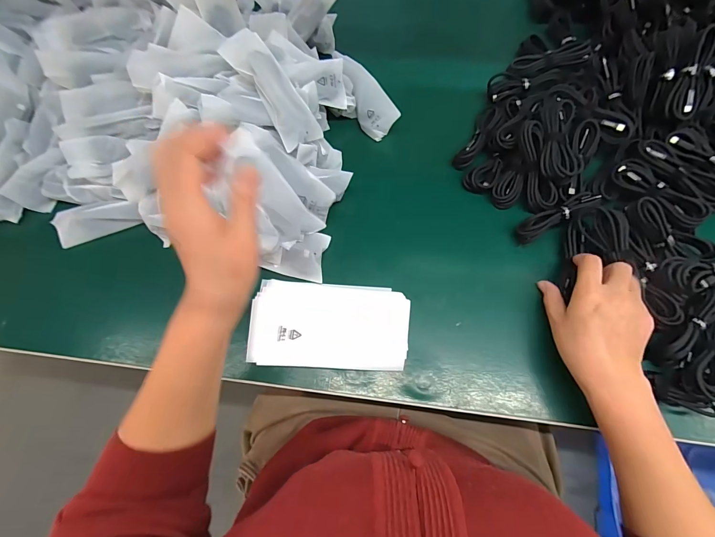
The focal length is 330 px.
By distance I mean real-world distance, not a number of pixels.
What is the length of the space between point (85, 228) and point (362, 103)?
16.07 inches

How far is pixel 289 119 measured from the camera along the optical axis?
0.405 meters

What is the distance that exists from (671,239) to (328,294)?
0.397 meters

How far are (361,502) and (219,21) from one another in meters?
0.559

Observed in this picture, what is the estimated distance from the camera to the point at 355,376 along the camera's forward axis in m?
0.374

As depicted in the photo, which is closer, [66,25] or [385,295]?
[385,295]

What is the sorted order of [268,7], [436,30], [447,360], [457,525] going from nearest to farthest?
[457,525] → [447,360] → [268,7] → [436,30]

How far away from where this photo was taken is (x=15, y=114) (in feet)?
1.535

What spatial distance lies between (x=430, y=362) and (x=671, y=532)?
23.1cm

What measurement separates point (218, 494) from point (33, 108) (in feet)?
1.971

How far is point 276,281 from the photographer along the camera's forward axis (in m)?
0.411

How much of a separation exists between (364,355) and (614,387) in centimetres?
23.7

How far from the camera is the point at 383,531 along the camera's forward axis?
190 mm

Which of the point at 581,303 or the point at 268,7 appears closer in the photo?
the point at 581,303

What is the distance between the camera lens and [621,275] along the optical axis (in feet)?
1.118

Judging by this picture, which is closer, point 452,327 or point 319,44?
point 452,327

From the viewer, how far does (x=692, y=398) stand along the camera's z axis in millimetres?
329

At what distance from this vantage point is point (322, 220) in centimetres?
42.0

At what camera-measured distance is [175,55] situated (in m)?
0.423

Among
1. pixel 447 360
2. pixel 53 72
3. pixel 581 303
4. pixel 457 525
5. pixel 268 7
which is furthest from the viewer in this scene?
pixel 268 7

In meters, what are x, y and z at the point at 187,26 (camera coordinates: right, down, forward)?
(-0.216, -0.307, 0.425)

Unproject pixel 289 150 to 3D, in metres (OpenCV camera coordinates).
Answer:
(-0.082, -0.144, 0.408)

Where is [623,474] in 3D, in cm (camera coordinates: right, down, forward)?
(23.8, 18.4, 29.9)
